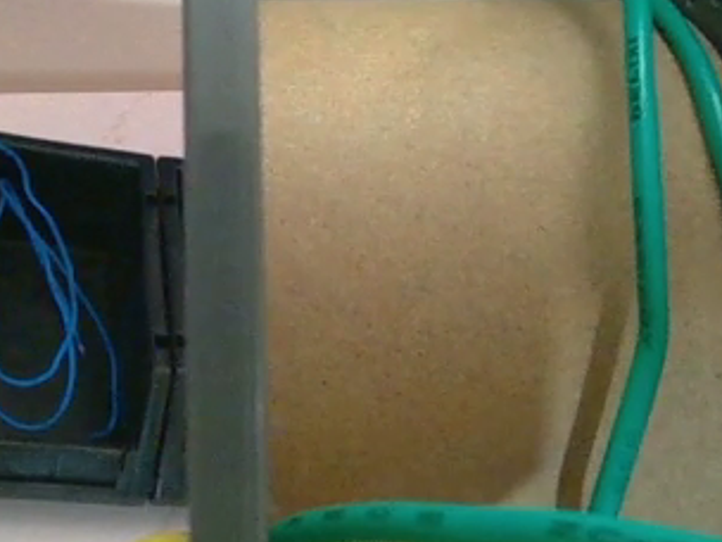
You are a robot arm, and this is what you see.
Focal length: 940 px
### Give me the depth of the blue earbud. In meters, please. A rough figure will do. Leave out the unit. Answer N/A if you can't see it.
N/A

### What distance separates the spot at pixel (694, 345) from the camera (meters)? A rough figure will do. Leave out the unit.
0.12

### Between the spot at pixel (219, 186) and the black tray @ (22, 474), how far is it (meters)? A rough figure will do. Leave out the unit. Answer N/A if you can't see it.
0.39

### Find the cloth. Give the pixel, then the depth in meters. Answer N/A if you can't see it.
N/A

